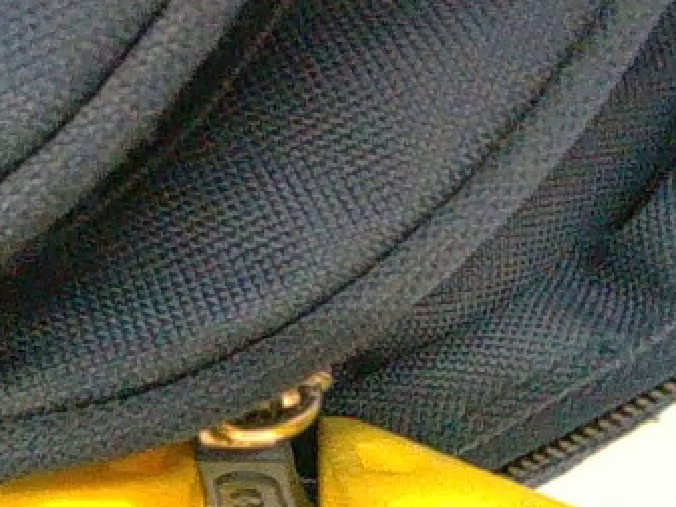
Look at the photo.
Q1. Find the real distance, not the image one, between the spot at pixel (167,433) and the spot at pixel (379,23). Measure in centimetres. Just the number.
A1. 4.1

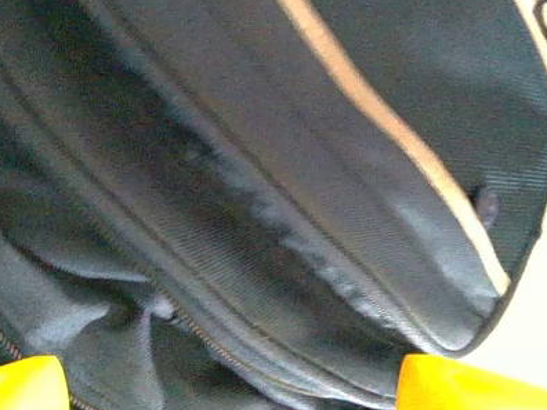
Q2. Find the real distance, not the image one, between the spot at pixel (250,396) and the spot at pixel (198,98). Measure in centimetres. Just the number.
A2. 10.2

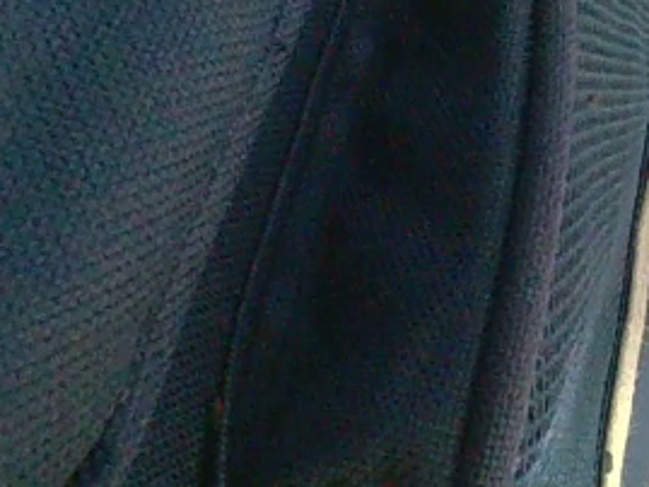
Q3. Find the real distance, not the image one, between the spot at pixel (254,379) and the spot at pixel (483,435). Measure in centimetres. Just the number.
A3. 3.6

